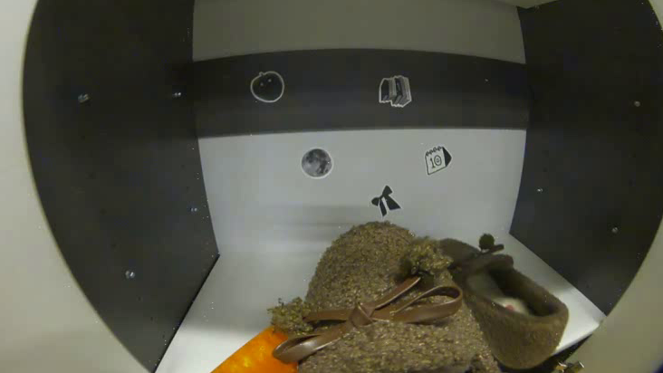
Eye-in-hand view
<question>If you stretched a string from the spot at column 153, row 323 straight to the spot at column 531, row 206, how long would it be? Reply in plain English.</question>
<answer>As the crow flies, the spot at column 153, row 323 to the spot at column 531, row 206 is 514 mm.</answer>
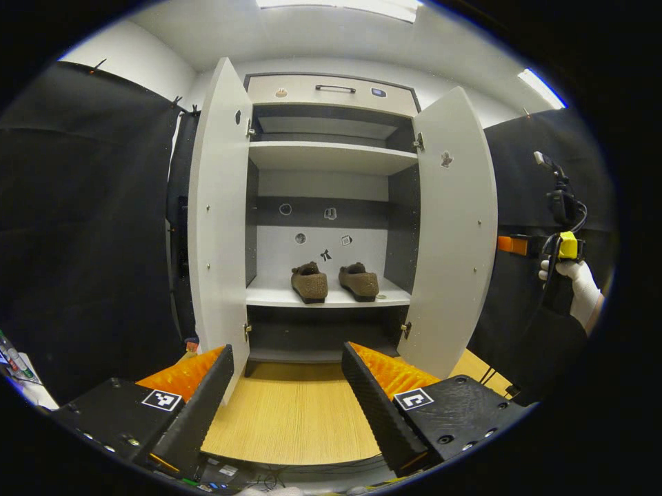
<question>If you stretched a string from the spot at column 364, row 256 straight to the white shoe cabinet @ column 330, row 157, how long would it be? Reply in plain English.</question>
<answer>As the crow flies, the spot at column 364, row 256 to the white shoe cabinet @ column 330, row 157 is 427 mm.</answer>
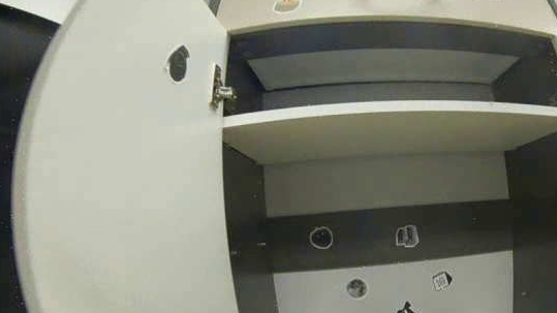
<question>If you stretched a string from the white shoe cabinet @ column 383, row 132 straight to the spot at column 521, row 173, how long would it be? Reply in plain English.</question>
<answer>As the crow flies, the white shoe cabinet @ column 383, row 132 to the spot at column 521, row 173 is 300 mm.</answer>
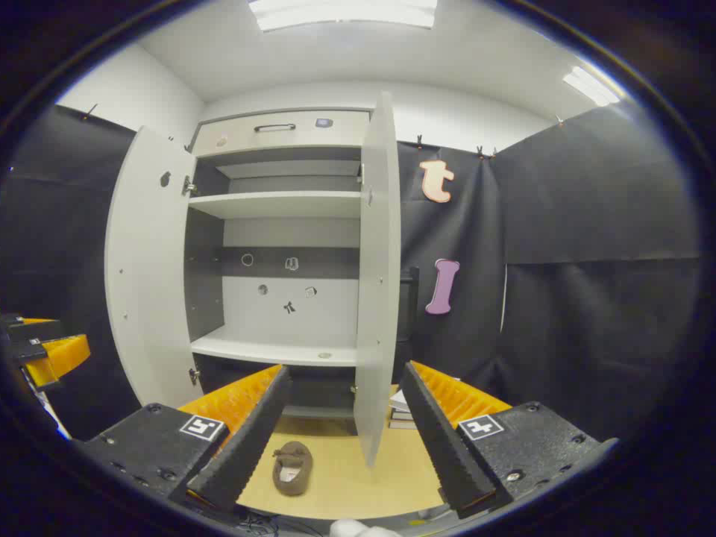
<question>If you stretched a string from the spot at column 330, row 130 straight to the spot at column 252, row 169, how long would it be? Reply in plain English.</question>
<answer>As the crow flies, the spot at column 330, row 130 to the spot at column 252, row 169 is 313 mm.</answer>
